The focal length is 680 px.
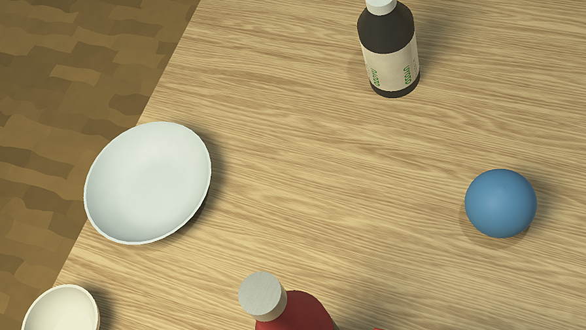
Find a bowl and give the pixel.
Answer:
[147, 183]

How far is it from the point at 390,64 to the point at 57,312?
447 mm

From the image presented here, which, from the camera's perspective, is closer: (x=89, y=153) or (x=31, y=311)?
(x=31, y=311)

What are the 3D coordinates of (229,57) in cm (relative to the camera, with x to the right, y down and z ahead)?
(-8.0, -13.6, 85.4)

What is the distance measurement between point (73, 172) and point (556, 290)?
4.623ft

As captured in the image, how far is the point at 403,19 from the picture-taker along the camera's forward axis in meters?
0.679

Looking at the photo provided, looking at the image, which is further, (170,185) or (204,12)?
(204,12)

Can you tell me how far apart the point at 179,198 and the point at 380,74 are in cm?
26.4

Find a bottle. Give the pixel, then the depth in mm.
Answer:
[389, 47], 688 mm

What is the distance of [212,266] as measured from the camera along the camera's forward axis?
0.727 meters

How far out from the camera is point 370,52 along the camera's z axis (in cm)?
70.5

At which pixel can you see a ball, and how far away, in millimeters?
[500,203], 619 millimeters

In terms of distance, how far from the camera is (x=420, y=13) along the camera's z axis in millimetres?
816

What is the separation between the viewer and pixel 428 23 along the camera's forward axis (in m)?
0.807

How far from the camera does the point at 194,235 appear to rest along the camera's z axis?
0.750 meters

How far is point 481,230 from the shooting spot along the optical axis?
64.2cm

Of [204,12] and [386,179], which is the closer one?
[386,179]

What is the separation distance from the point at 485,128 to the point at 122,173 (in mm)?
417

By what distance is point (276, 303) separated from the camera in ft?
1.471

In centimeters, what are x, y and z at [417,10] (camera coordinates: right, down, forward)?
(15.1, -18.7, 82.0)
